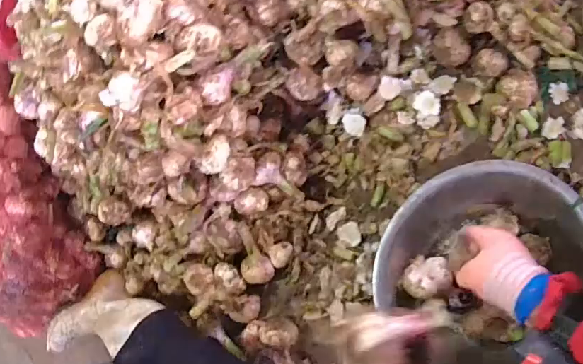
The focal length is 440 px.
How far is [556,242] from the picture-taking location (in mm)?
572

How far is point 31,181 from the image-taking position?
72.2cm

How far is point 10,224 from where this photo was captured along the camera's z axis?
687 mm

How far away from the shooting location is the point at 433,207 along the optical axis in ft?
1.945

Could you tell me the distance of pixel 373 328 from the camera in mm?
357

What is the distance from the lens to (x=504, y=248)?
1.317 feet

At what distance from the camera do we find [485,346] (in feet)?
2.023
